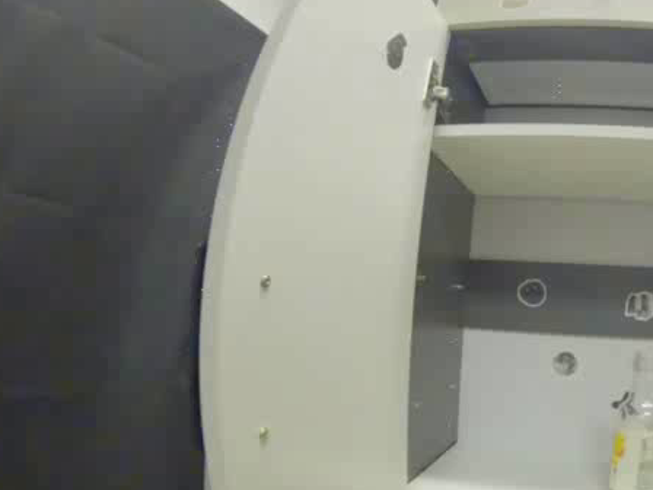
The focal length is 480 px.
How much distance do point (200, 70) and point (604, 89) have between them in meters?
1.033

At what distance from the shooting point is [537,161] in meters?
0.532

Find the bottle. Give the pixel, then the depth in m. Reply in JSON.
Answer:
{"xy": [640, 433], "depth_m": 0.364}

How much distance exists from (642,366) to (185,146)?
1141mm

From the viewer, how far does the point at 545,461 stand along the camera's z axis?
0.559 m

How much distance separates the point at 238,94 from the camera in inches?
52.30

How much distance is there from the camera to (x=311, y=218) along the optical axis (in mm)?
332

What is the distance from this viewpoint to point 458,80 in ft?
1.961

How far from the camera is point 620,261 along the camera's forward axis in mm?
586

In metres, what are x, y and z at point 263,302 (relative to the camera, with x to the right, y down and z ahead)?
(-0.041, 0.039, 0.290)

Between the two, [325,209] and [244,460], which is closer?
[244,460]

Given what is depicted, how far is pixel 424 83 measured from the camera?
0.491 metres

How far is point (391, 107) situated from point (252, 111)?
0.194 meters

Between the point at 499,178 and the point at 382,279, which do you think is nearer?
the point at 382,279

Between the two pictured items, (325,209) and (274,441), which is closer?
(274,441)

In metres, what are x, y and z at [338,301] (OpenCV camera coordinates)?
(0.009, 0.049, 0.363)

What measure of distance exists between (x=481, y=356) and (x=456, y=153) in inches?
13.73

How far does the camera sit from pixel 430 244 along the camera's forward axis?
1.836ft
